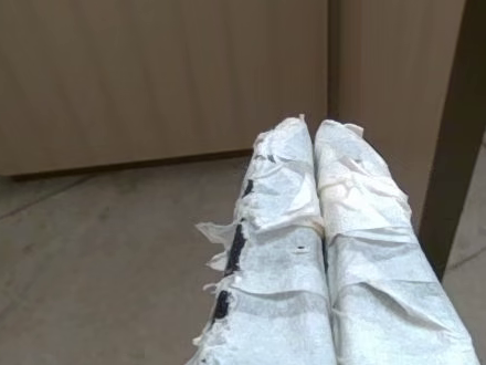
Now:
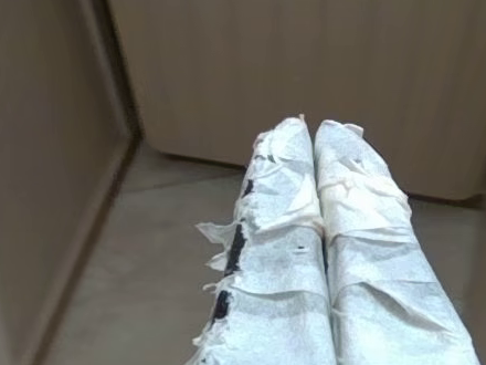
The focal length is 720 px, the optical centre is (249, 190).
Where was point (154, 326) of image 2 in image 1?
[43, 355]
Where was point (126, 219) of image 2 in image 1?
out of view
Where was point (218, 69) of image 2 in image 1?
[31, 70]
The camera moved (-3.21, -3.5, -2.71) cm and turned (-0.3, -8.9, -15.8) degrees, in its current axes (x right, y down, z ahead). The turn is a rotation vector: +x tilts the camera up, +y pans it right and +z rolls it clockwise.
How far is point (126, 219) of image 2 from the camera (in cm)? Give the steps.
Same point in image 1: out of view, so can't triangulate
Depth by eye ~ 95.2 cm
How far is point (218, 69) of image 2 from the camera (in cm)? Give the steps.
Same point in image 1: (31, 70)
Lens distortion: small
Without the rotation = (31, 70) rotated by (0.3, 8.9, 15.8) degrees = (187, 32)
Shift in y = 32 - 69 = -37 px
Pixels from centre = 32 - 190 = -158 px
Depth = (focal length * move down - pixels from centre * move ahead) / shift = (720 * (-3.5) - (-158) * (-2.71)) / (-37) = (-2520 - 428.18) / (-37) = -2948.18 / (-37) = 79.7 cm
